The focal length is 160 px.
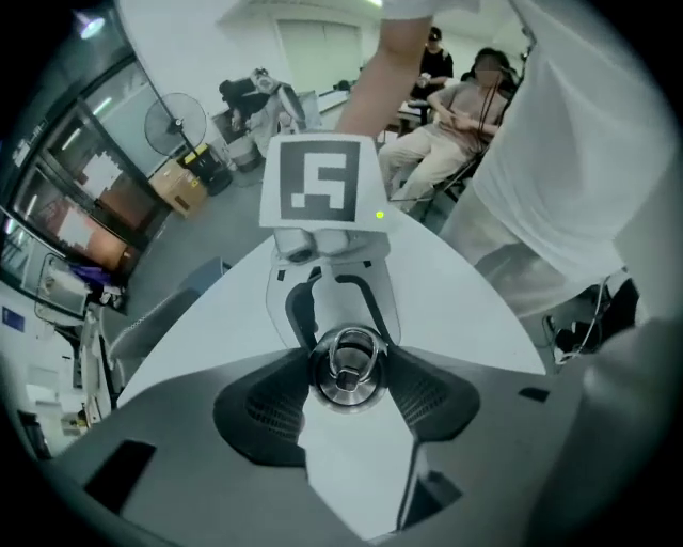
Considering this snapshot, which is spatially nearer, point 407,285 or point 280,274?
point 280,274

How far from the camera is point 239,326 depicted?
22.7 centimetres

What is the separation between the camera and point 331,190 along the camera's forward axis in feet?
0.32

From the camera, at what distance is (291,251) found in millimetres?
107

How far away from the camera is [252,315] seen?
0.23 meters

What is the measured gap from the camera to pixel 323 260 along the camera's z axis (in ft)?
0.42

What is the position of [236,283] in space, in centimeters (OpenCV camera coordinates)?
(-19.3, 2.0, 25.4)

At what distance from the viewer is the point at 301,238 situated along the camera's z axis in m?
0.11

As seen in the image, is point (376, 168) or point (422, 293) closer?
point (376, 168)

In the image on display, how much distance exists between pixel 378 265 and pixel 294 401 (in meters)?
0.11

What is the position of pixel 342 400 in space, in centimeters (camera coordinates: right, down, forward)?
(-0.2, 7.5, 7.9)

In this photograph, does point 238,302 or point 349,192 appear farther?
point 238,302

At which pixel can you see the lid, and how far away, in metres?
(347, 366), 0.083 metres

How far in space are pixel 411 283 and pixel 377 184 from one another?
0.566 ft

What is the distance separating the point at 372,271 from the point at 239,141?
2.43 m

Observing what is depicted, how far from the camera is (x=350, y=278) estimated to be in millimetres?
134

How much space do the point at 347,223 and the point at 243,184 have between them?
232.5 centimetres

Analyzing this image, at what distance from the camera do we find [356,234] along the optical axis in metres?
0.13
